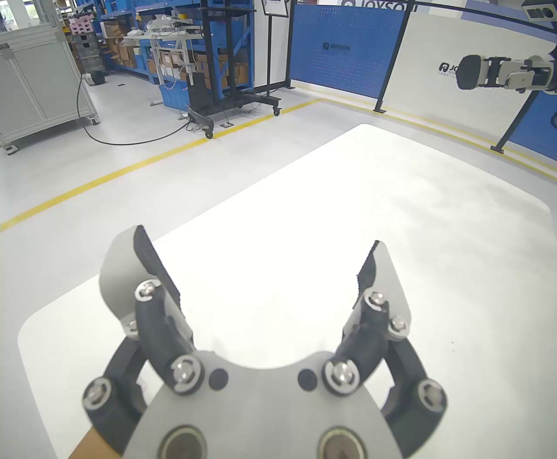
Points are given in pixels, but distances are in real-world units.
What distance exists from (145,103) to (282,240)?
3.379 meters

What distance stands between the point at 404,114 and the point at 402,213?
9.832 ft

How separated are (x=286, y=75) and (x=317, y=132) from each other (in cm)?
185.5

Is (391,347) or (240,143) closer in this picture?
(391,347)

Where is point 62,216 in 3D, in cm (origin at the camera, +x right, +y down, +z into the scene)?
(-126.9, -10.6, 122.8)

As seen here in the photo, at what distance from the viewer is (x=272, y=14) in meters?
2.160

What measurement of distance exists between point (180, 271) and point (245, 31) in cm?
321.8

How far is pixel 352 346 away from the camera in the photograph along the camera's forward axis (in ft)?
0.220

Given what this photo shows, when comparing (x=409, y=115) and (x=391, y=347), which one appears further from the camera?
(x=409, y=115)

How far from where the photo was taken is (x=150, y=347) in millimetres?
62

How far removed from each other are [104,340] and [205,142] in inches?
78.70

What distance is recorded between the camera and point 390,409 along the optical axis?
0.065m

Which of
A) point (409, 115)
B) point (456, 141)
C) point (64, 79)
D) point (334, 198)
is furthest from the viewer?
point (409, 115)

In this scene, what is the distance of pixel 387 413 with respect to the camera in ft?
0.210

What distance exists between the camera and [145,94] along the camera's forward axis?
2.993m

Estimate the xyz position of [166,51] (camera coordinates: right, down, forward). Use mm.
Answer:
(-1208, -2219, 2384)

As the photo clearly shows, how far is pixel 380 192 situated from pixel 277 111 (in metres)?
2.418

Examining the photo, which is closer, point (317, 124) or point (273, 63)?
point (317, 124)

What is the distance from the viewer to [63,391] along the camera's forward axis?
0.192 meters

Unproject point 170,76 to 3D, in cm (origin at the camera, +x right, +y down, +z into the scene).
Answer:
(-127.7, -210.8, 268.3)

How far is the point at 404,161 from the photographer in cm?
57.0

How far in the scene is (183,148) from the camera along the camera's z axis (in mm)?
1838

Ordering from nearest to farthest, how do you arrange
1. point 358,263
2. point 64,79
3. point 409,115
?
point 358,263, point 64,79, point 409,115
